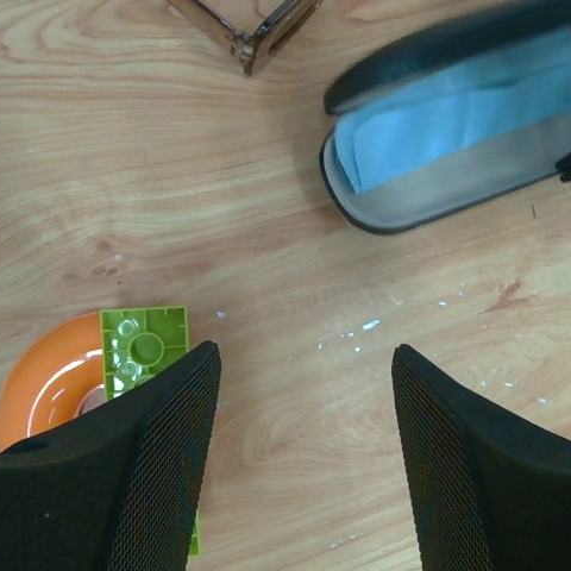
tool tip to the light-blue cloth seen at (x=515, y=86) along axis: 0.150 m
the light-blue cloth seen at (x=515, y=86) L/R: right
